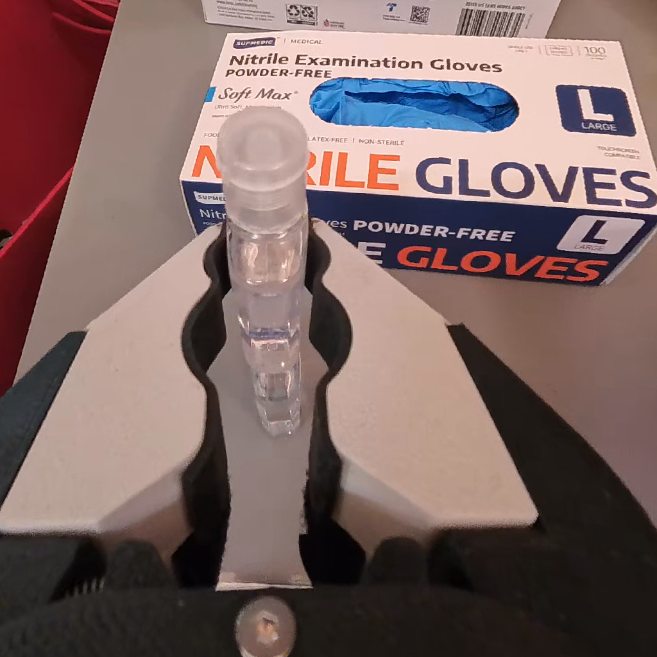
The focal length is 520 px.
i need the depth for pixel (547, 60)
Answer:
Around 10.3 inches.
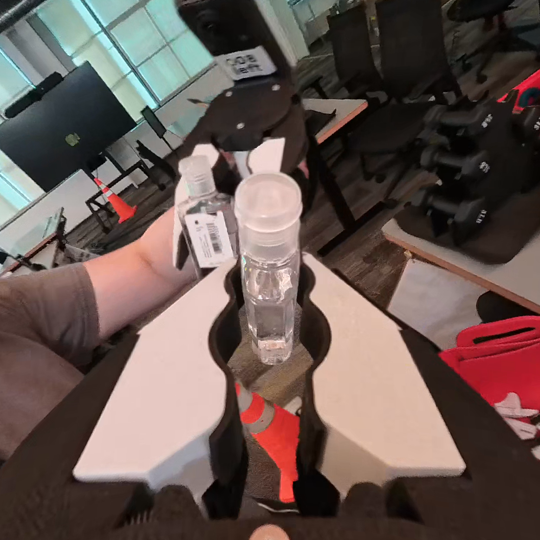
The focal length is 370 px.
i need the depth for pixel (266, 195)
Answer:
Around 3.9 inches.
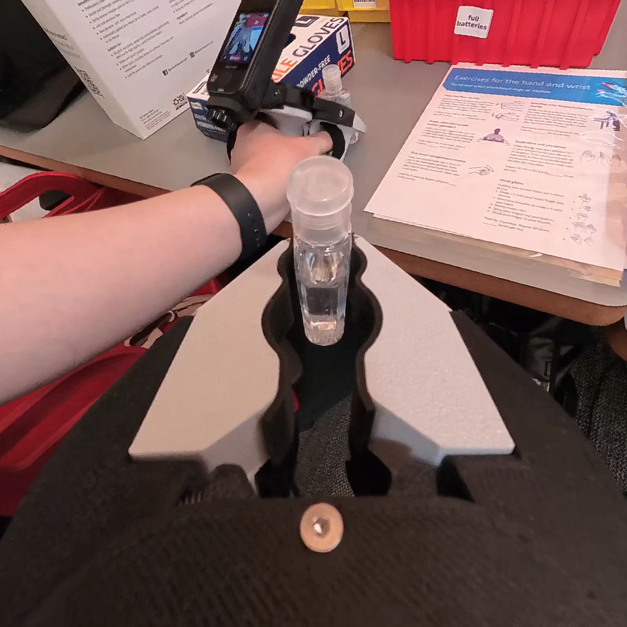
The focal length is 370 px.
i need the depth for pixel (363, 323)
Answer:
Around 4.3 inches.
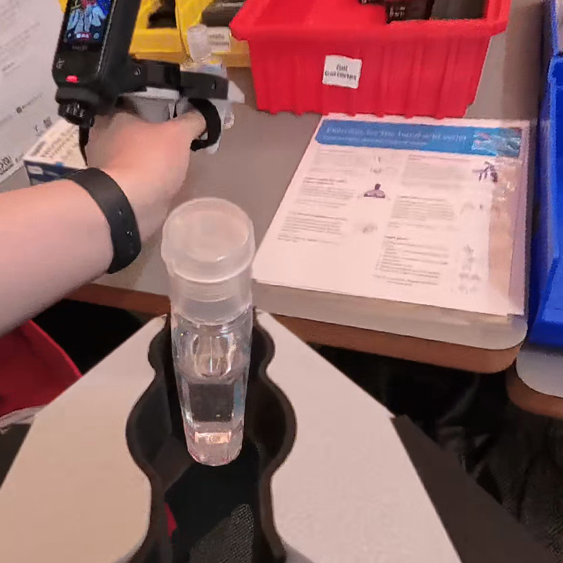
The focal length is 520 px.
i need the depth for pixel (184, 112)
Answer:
Around 16.8 inches.
